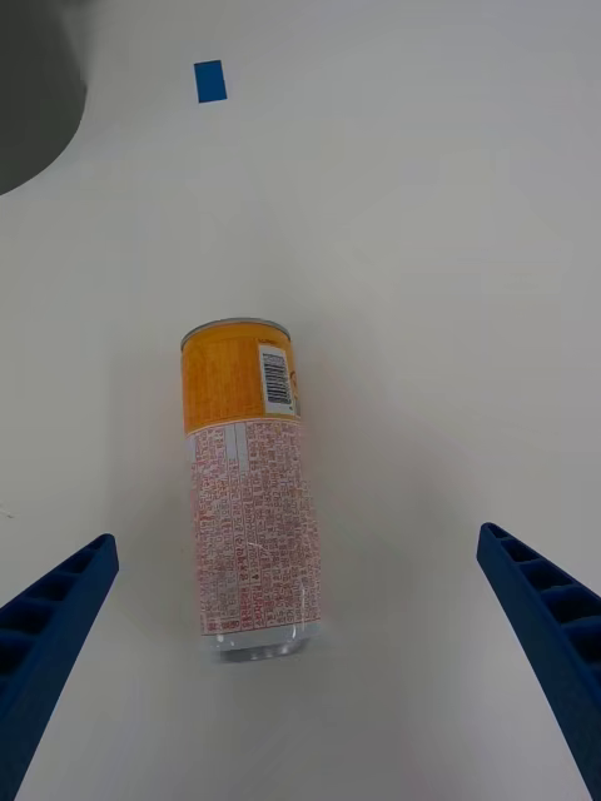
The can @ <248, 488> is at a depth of 19 centimeters.
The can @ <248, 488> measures 5 centimeters across.
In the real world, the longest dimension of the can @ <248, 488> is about 13 centimeters.
